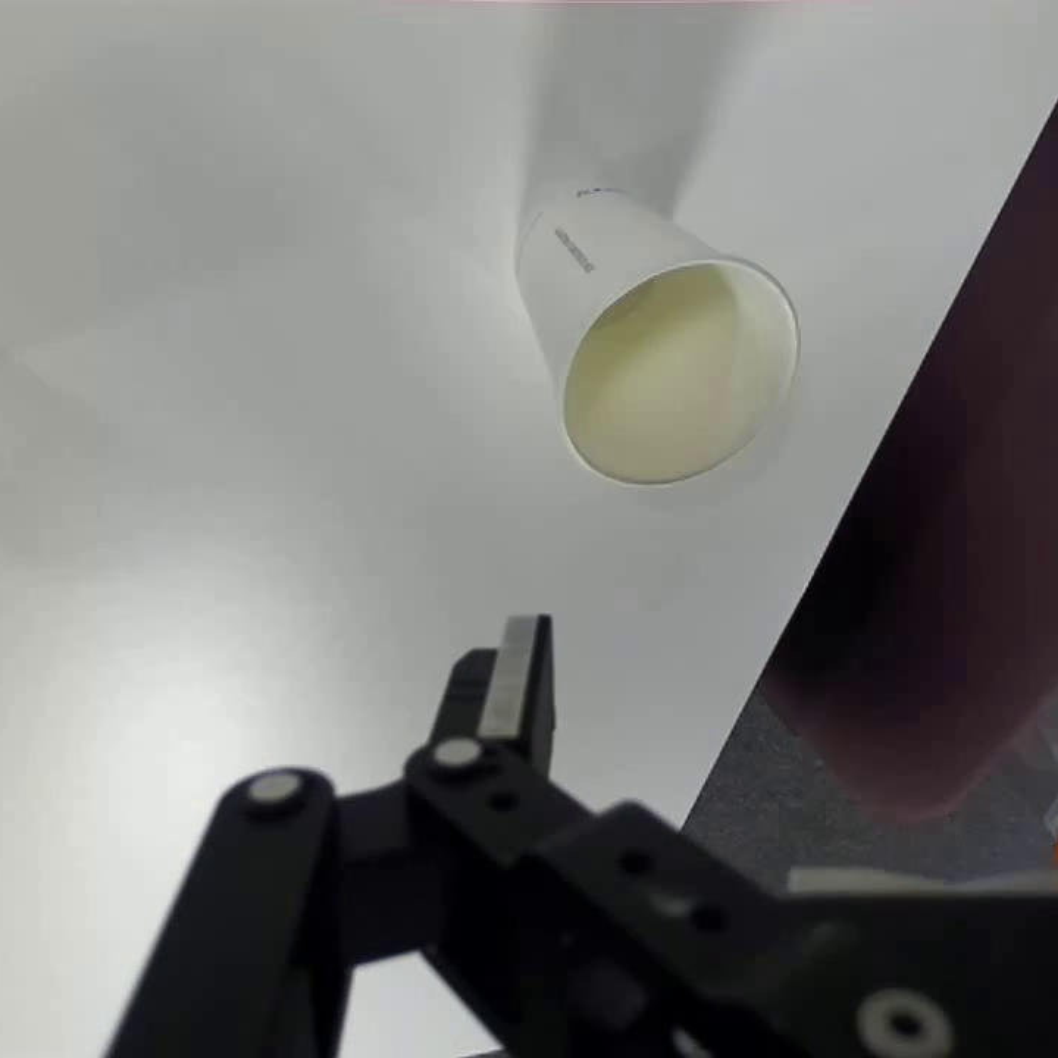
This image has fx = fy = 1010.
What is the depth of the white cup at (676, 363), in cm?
33.0
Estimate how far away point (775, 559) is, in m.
0.504
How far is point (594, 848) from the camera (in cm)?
9.2
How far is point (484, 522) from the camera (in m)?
0.424
